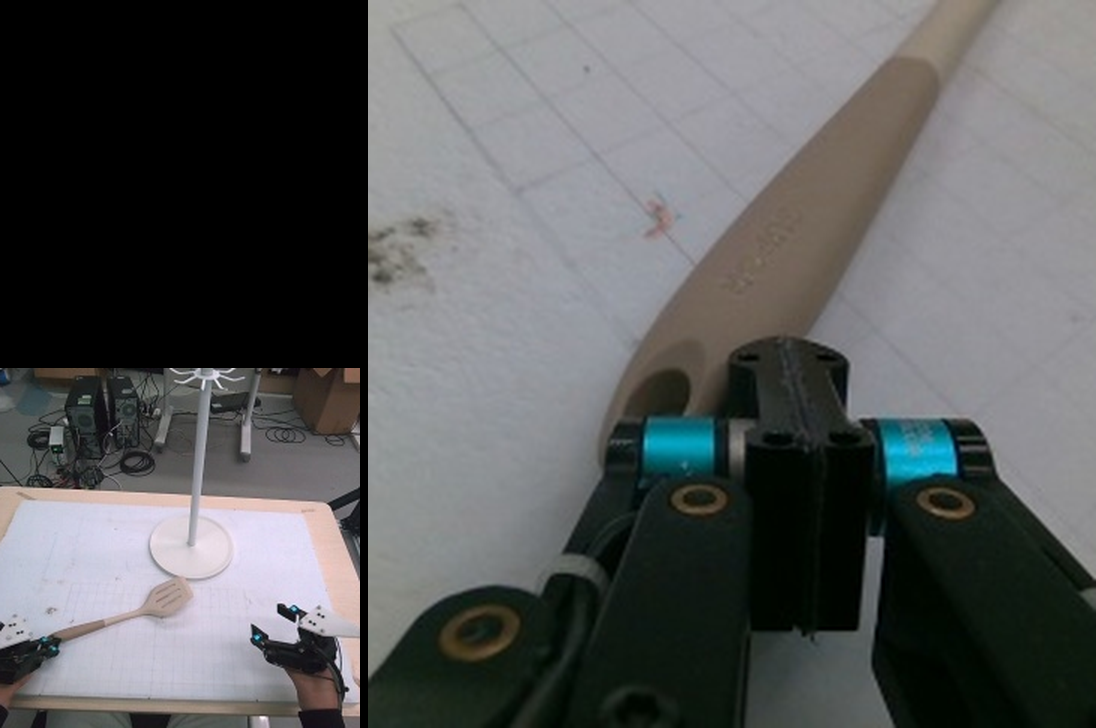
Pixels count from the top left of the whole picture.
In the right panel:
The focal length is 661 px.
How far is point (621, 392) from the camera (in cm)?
10.2
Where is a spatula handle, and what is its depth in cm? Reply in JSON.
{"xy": [788, 247], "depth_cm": 11.3}
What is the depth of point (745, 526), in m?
0.063
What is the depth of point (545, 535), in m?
0.105
